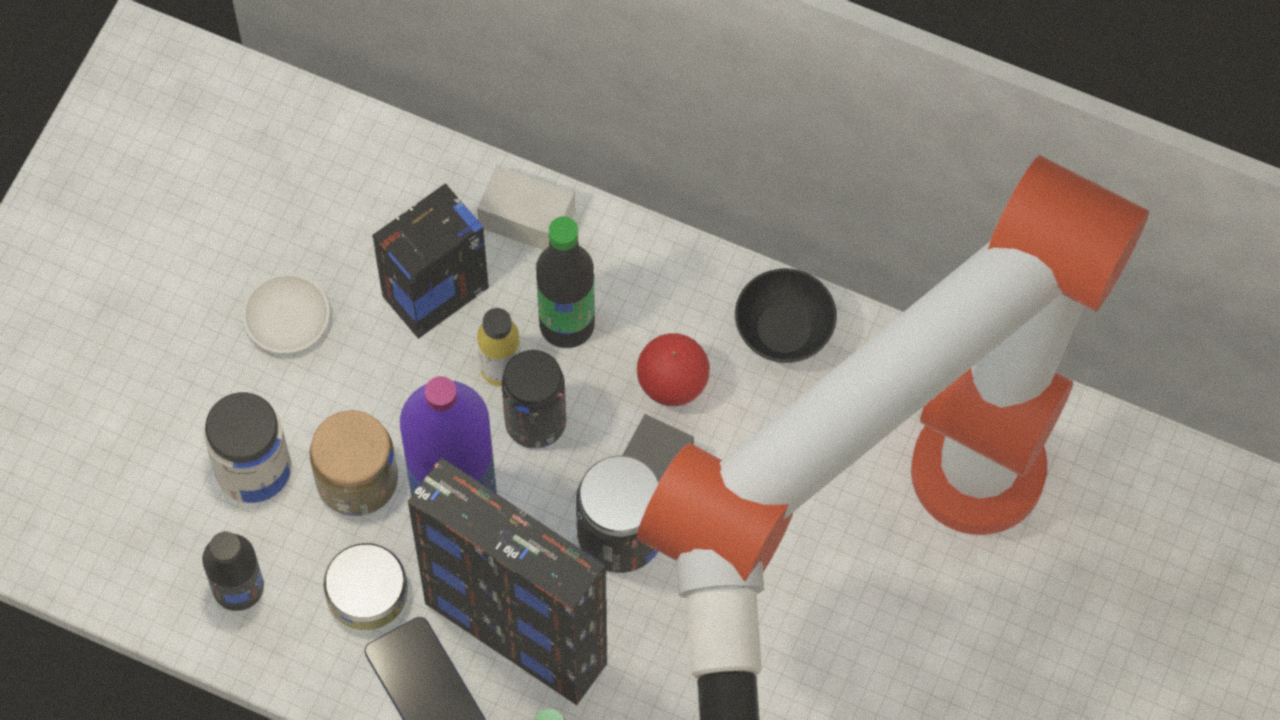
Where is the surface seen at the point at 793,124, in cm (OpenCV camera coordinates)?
(17.3, -26.5, 374.8)

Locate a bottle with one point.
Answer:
[565, 287]

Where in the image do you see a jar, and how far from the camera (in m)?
[247,447], 3.343 m

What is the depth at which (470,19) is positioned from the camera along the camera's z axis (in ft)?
12.671

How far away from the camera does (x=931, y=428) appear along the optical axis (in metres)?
3.301

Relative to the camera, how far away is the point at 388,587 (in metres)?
3.380

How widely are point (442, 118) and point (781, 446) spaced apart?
3.744 ft

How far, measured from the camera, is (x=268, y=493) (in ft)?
11.266

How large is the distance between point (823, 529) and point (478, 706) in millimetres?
403

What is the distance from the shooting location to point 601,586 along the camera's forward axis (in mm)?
3144

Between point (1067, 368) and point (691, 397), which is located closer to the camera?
point (691, 397)

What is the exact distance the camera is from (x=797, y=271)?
11.537 feet

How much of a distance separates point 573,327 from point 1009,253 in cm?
56.3

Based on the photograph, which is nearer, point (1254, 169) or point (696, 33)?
point (1254, 169)

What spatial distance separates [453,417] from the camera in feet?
10.463

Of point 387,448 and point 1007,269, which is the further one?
point 387,448

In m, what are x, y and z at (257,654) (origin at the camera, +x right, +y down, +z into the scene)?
(-0.390, 0.300, 3.388)

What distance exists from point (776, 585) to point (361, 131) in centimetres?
68.5

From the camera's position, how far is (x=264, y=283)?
352.3 cm
